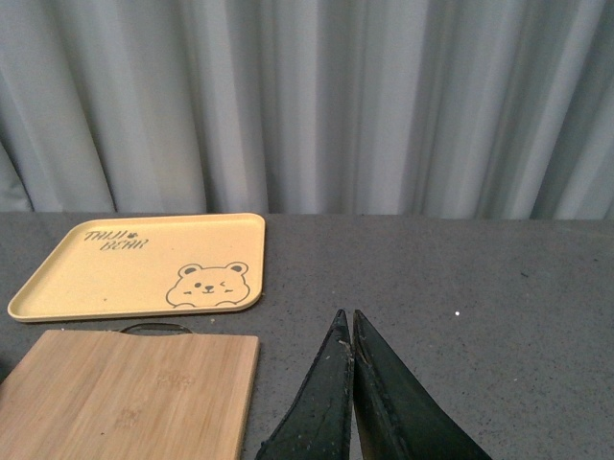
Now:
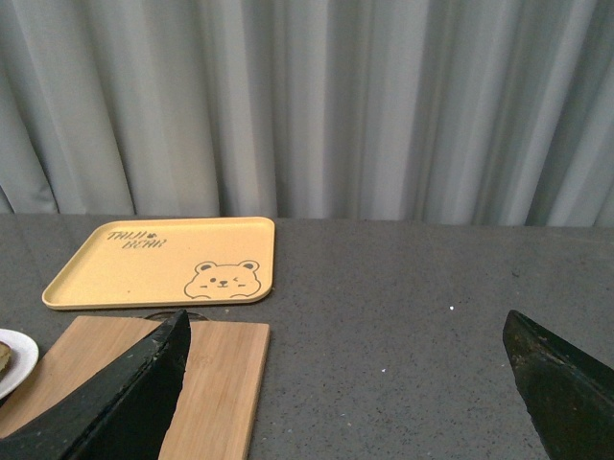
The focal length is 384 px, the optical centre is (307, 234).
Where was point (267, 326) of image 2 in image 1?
[255, 338]
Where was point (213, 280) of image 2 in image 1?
[198, 285]
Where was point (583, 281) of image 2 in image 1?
[597, 280]
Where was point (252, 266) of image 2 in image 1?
[241, 269]
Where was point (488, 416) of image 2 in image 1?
[503, 440]
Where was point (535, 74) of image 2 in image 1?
[546, 55]
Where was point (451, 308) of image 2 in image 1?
[456, 313]
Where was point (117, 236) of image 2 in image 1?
[95, 236]
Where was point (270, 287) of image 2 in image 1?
[259, 292]
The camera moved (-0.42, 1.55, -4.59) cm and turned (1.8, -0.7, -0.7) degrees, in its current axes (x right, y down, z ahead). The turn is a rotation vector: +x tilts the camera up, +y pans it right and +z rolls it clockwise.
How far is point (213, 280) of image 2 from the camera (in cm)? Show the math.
Match in image 1: (198, 285)
Lens distortion: small
Without the rotation = (198, 285) rotated by (-1.8, 0.7, 0.7) degrees = (202, 296)
Parallax in y = 296 - 280 = 16 px
Pixels from centre = 296 - 234 = 62 px
Depth = (focal length × move down - pixels from centre × move ahead) / parallax = (384 × 1.55 - 62 × (-4.59)) / 16 = (595.2 - (-284.58)) / 16 = 879.78 / 16 = 55.0 cm
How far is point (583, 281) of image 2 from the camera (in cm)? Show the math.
Match in image 1: (597, 280)
Lens distortion: small
Without the rotation = (597, 280) rotated by (-1.8, 0.7, 0.7) degrees = (605, 296)
Parallax in x = 605 - 583 = 22 px
Pixels from centre = 605 - 307 = 298 px
Depth = (focal length × move right - pixels from centre × move ahead) / parallax = (384 × (-0.42) - 298 × (-4.59)) / 22 = (-161.28 - (-1367.82)) / 22 = 1206.54 / 22 = 54.8 cm
